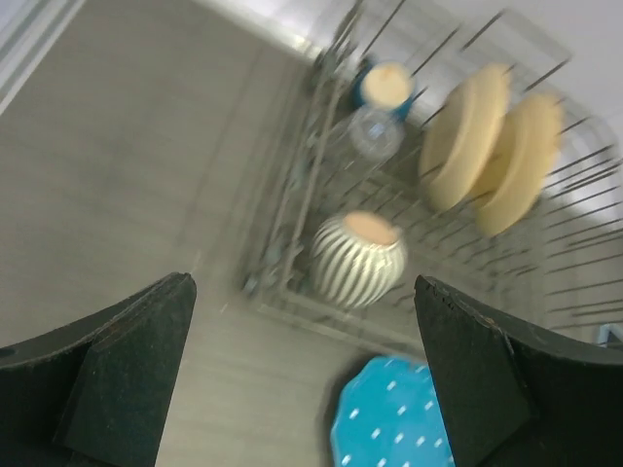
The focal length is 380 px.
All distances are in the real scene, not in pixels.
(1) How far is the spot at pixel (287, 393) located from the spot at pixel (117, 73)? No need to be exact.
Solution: 441 mm.
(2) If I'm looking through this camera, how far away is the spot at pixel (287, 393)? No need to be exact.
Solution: 442 mm.
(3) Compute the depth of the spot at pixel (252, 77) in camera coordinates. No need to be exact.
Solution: 554 mm.
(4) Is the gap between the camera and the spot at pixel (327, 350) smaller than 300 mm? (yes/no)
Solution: No.
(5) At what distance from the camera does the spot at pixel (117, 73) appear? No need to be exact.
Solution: 470 mm.
